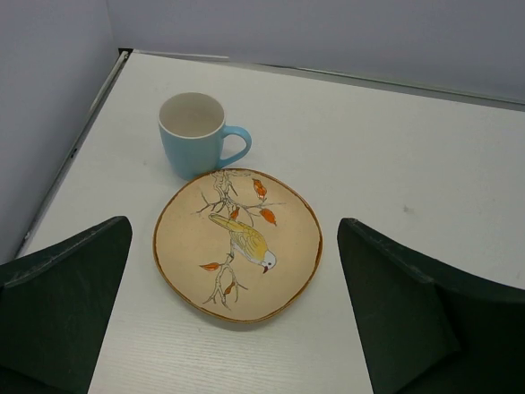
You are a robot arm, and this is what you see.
viewer distance to the light blue mug @ column 193, row 130 (inches): 17.9
approach-axis distance from fingertips to the bird-painted plate @ column 237, row 237 (inches): 5.6
left or right from the gripper to the light blue mug @ column 193, row 130: left
